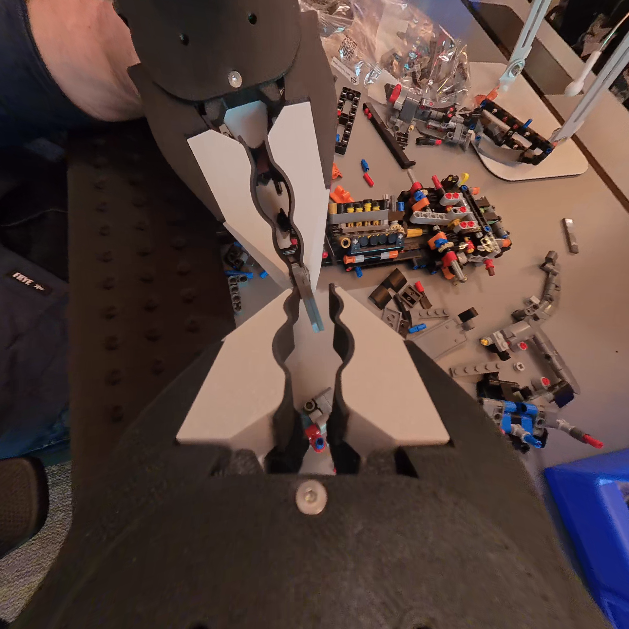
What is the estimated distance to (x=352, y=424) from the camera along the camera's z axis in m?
0.070

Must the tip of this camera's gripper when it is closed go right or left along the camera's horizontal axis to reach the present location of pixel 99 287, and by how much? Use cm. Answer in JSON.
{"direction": "left", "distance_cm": 14.4}

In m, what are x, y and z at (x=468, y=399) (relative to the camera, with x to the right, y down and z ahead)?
(0.043, 0.024, 0.073)

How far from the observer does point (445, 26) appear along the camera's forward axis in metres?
0.432

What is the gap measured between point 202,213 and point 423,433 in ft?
0.708

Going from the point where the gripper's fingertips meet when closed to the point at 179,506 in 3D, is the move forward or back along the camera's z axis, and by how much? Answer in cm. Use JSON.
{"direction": "back", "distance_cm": 10.5}

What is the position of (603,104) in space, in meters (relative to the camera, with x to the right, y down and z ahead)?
(0.469, -0.342, 0.428)

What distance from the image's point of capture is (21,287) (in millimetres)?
255

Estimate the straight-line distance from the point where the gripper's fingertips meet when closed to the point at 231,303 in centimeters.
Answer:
7.8

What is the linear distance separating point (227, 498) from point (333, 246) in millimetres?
198

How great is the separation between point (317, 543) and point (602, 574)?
230 millimetres

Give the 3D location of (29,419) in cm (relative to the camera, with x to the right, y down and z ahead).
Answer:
(-29.1, 10.7, 27.0)

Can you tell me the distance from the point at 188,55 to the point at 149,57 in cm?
1.6

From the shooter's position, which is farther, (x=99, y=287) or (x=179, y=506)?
(x=99, y=287)

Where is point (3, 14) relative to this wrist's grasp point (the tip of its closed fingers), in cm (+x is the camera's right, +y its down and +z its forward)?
(-18.2, -16.1, 0.2)

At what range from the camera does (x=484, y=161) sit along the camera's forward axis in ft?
1.045

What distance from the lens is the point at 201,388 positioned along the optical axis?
7.6 cm

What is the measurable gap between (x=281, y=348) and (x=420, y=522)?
0.213 feet

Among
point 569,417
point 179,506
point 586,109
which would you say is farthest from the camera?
point 586,109

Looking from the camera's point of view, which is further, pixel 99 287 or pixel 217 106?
pixel 99 287

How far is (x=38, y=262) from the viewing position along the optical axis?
26.9cm

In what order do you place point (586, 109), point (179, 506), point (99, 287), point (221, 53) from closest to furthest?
point (179, 506), point (221, 53), point (99, 287), point (586, 109)

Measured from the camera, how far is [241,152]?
134 millimetres

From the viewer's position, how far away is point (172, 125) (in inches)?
4.98

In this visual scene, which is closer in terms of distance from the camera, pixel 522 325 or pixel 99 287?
pixel 99 287

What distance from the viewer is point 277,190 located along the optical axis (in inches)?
9.95

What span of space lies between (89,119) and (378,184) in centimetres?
25.3
